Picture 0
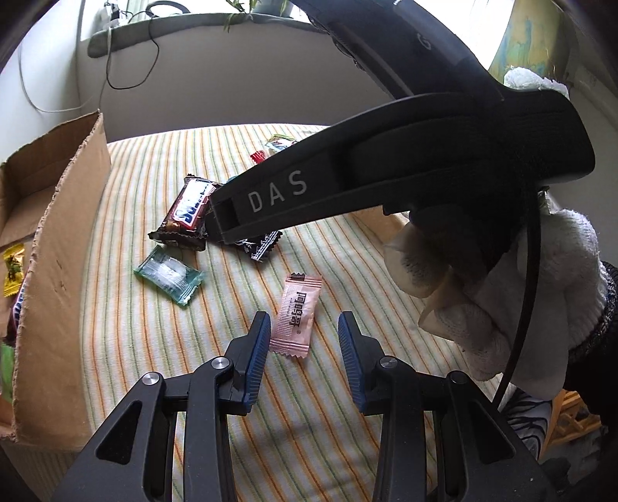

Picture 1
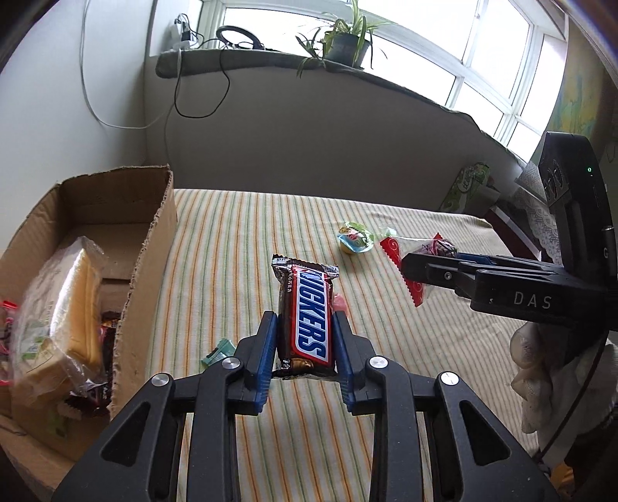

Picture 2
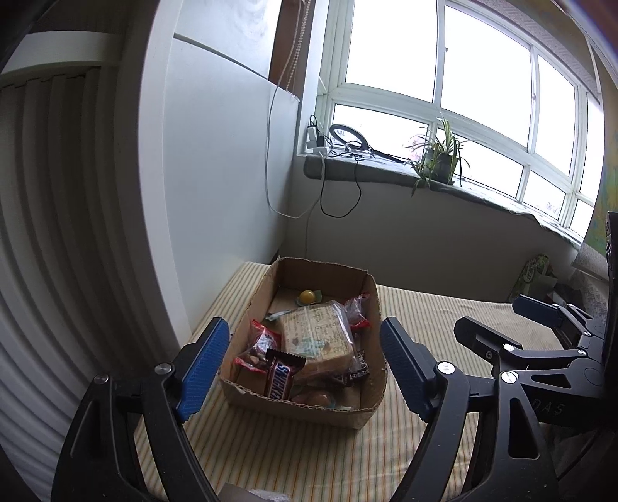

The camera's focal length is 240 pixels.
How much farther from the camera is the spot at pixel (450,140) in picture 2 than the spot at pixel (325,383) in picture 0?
59.0 cm
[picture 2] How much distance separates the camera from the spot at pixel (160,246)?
22.1 cm
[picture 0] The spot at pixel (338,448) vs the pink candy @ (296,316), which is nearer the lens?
The spot at pixel (338,448)
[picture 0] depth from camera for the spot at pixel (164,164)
19.1 cm
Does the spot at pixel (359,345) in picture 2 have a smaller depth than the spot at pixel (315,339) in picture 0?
No
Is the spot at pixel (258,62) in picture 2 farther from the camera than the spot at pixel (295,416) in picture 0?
Yes
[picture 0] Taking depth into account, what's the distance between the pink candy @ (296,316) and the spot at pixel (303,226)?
7.6 cm
